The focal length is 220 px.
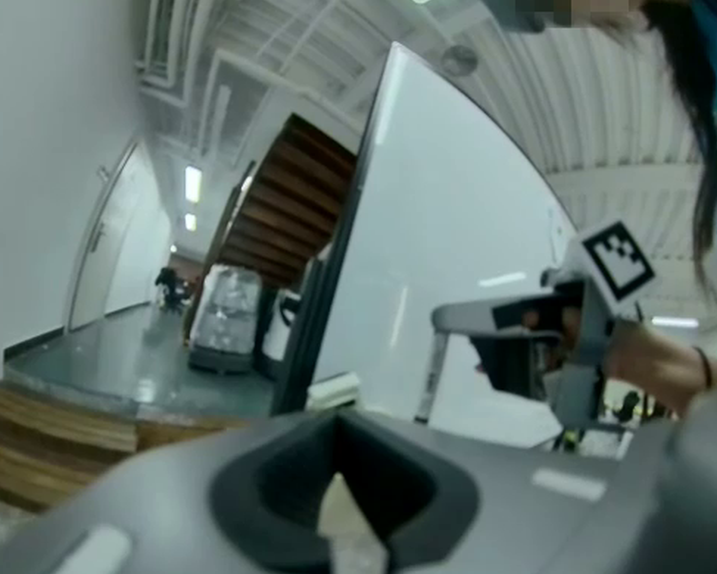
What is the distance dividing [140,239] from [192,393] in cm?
295.0

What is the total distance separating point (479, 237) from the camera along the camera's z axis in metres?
0.411

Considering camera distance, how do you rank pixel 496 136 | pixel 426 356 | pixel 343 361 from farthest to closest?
1. pixel 496 136
2. pixel 426 356
3. pixel 343 361

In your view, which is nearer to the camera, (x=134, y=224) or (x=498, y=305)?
(x=498, y=305)

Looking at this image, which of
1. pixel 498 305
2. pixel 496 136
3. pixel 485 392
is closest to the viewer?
pixel 498 305

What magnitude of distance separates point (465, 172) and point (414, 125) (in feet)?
0.463

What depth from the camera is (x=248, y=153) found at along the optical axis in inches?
88.87

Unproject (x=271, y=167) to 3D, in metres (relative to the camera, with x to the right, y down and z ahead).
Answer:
(-0.918, -1.323, 2.154)

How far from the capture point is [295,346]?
23.6cm

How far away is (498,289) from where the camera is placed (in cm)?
42.9

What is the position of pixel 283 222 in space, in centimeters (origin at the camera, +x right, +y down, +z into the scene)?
(-95.3, -83.6, 270.5)

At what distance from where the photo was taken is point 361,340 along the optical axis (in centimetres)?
28.3

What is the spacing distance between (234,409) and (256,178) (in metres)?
2.344

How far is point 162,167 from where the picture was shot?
2375 millimetres

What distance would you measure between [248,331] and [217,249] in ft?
4.258

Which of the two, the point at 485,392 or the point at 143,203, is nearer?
the point at 485,392

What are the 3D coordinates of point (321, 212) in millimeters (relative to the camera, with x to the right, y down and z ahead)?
(-468, -977, 2803)

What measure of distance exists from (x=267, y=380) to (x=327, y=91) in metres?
2.803

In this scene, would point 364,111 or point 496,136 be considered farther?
point 364,111

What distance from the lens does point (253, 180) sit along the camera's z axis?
224.3 centimetres

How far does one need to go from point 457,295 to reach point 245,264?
3.210m

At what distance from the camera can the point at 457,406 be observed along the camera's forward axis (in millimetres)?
358

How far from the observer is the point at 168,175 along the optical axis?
259.8cm
